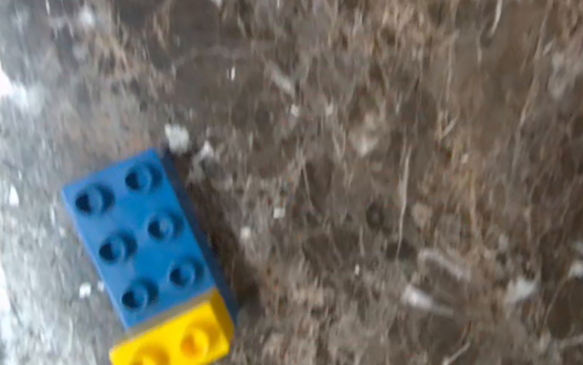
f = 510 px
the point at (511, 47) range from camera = 7.7 inches
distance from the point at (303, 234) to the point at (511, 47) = 4.3 inches
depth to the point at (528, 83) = 7.7 inches
